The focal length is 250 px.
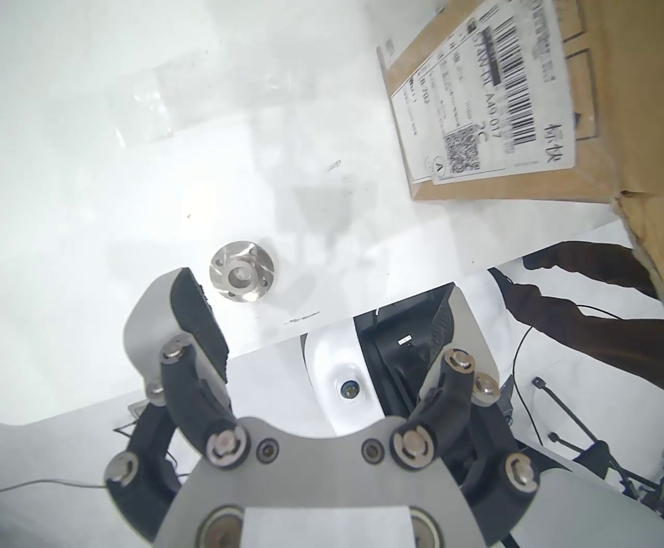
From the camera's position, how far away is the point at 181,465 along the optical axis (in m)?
0.968

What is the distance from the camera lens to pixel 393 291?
10.44 inches

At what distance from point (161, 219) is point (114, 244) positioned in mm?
46

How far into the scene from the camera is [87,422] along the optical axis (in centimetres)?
86.1

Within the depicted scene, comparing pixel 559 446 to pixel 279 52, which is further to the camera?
pixel 559 446

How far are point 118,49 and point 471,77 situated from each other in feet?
0.801

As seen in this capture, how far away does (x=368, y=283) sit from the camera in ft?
0.843

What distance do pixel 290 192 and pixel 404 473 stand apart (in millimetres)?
207

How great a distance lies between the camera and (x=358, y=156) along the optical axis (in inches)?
8.70

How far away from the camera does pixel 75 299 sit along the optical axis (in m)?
0.206

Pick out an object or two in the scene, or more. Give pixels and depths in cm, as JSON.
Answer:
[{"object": "small round metal flange", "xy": [242, 272], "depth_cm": 21.8}]

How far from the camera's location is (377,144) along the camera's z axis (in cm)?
22.1

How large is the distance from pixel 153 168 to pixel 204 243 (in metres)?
0.070

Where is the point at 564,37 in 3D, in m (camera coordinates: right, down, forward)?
(0.095, -0.094, 0.082)

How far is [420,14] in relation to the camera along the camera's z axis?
19.5cm

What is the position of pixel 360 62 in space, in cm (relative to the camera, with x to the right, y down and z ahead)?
(3.1, -17.9, 19.9)

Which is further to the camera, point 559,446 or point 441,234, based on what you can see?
point 559,446

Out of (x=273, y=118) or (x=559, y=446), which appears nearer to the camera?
(x=273, y=118)
